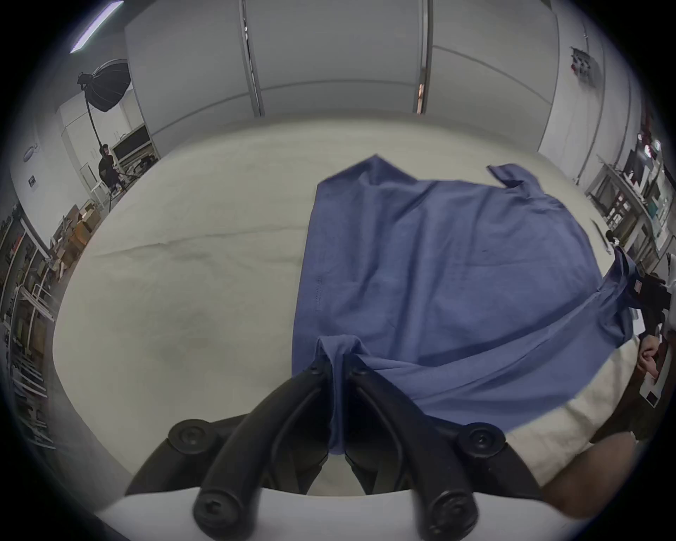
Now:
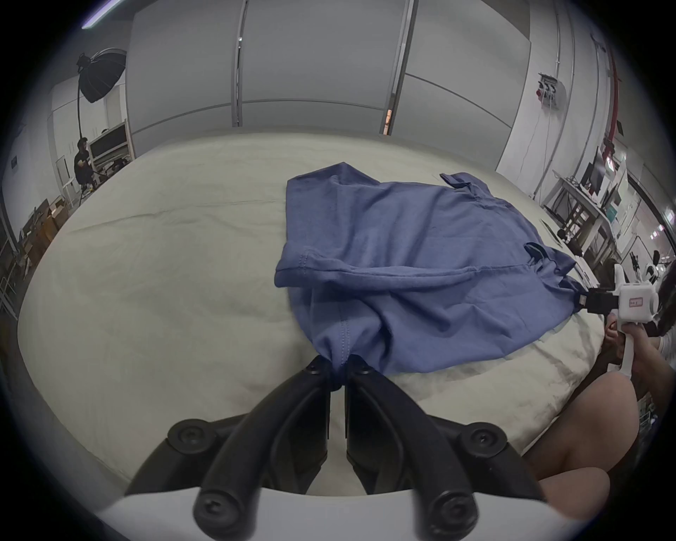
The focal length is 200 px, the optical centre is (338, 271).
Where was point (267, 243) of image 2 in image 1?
[277, 290]
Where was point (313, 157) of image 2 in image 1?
[336, 152]
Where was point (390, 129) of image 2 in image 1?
[424, 106]
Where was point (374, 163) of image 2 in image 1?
[409, 156]
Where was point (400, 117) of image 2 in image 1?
[433, 94]
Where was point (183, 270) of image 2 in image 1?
[192, 321]
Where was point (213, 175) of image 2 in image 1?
[224, 187]
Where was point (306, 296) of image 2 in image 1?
hidden
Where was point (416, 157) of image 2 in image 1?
[457, 142]
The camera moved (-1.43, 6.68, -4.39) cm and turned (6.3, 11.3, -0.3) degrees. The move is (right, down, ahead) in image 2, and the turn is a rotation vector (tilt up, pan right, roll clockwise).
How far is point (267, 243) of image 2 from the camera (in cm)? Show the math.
Match in image 1: (277, 290)
Lens distortion: small
Without the rotation = (277, 290) rotated by (-6.3, -11.3, 0.3) degrees = (229, 315)
Parallax in y = 315 - 243 = 72 px
Pixels from centre = 315 - 271 = 44 px
Depth = (focal length * move down - pixels from centre * move ahead) / parallax = (200 * 6.68 - 44 * (-4.39)) / 72 = (1336 - (-193.16)) / 72 = 1529.16 / 72 = 21.2 cm
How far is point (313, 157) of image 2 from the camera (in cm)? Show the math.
Match in image 1: (336, 152)
Lens distortion: too large to triangulate
Depth ≈ 40.4 cm
